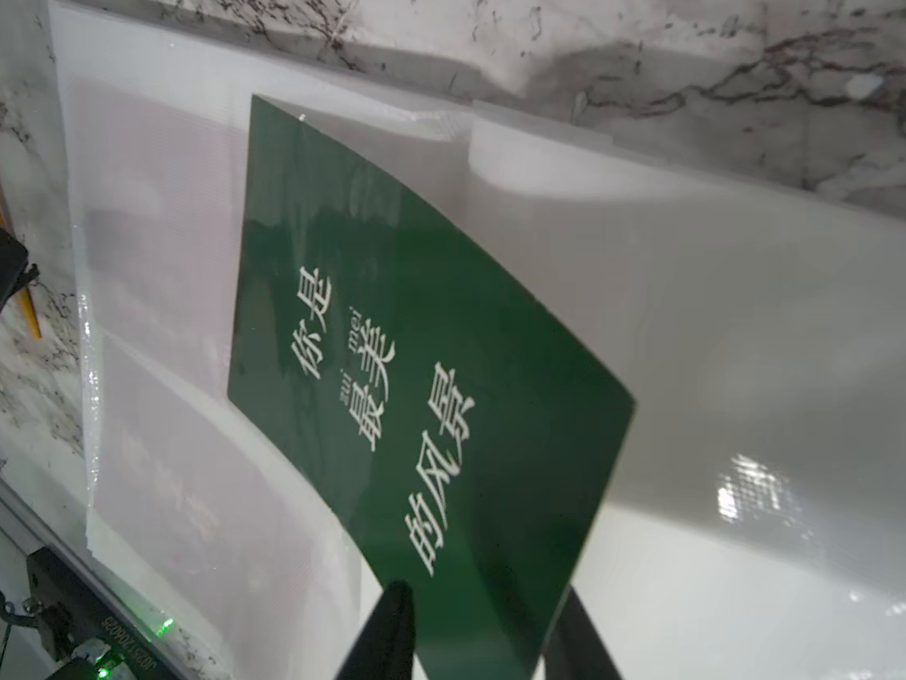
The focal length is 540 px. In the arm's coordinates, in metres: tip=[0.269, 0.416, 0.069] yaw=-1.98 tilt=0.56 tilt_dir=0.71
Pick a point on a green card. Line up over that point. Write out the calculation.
Green card: pixel (447, 415)
Going straight down, the gripper lands at: (573, 491)
Gap right in the picture ≈ -0.011 m
Gap up in the picture ≈ 0.031 m
Picture right, in the arm's axes = (cos(yaw), sin(yaw)) = (cos(-1.98), sin(-1.98)) = (-0.398, -0.917)
Picture up, in the arm's axes = (-sin(yaw), cos(yaw)) = (0.917, -0.398)
Move = gap right × picture right + gap up × picture up = -0.011 × (-0.398, -0.917) + 0.031 × (0.917, -0.398) = (0.033, -0.002) m
Goal = tip + move = (0.269, 0.416) + (0.033, -0.002) = (0.302, 0.414) m
Distance to move = √(0.033² + (-0.002)²) = 0.033 m
Lined up before moving (within 0.02 m)? 0.033 ≥ 0.02, so no
